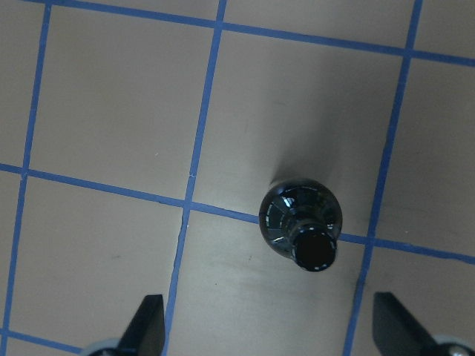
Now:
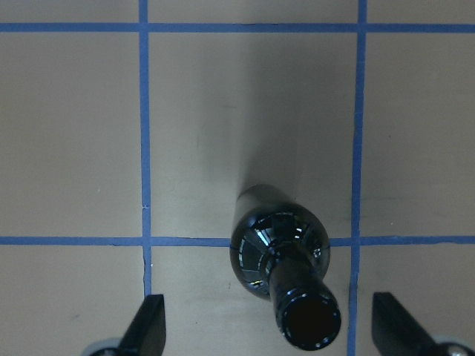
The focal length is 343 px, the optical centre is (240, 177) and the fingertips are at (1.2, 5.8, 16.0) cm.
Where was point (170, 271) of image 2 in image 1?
[202, 234]
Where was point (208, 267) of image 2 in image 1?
[235, 237]
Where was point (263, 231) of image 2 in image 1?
[289, 199]
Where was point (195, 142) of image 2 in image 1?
[244, 128]
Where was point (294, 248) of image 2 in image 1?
[312, 212]
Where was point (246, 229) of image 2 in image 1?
[274, 196]
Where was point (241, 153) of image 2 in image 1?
[281, 145]
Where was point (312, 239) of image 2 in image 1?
[329, 214]
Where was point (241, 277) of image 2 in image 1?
[266, 235]
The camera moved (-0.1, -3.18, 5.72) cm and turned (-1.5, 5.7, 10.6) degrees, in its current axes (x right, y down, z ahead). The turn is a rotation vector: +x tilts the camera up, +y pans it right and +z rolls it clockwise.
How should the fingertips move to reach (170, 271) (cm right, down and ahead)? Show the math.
Match in image 1: (202, 234)
Lens distortion: small
Corrected for the turn = (202, 234) rotated by (1.5, -5.7, -10.6) degrees = (178, 235)
Disparity in y = 235 - 271 = -36 px
Pixels from centre = 235 - 177 = 58 px
Depth = (focal length × move down - pixels from centre × move ahead) / disparity = (343 × (-3.18) - 58 × 5.72) / (-36) = (-1090.74 - 331.76) / (-36) = -1422.5 / (-36) = 39.5 cm
Right of the camera = (x - centre x) × depth / focal length = (170 - 240) × 39.5 / 343 = -8.1 cm
Down from the camera = (y - centre y) × depth / focal length = (271 - 177) × 39.5 / 343 = 10.8 cm
Offset = (right, down, depth) - fingertips = (-8.1, 10.8, 39.5) - (1.2, 5.8, 16.0) = (-9.3, 5.0, 23.5) cm
Between the fingers? no
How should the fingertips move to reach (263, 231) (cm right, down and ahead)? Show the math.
Match in image 1: (289, 199)
Lens distortion: small
Corrected for the turn = (289, 199) rotated by (1.5, -5.7, -10.6) degrees = (257, 184)
Disparity in y = 184 - 231 = -47 px
Pixels from centre = 184 - 177 = 7 px
Depth = (focal length × move down - pixels from centre × move ahead) / disparity = (343 × (-3.18) - 7 × 5.72) / (-47) = (-1090.74 - 40.04) / (-47) = -1130.78 / (-47) = 24.1 cm
Right of the camera = (x - centre x) × depth / focal length = (263 - 240) × 24.1 / 343 = 1.6 cm
Down from the camera = (y - centre y) × depth / focal length = (231 - 177) × 24.1 / 343 = 3.8 cm
Offset = (right, down, depth) - fingertips = (1.6, 3.8, 24.1) - (1.2, 5.8, 16.0) = (0.4, -2.0, 8.1) cm
Between the fingers? no
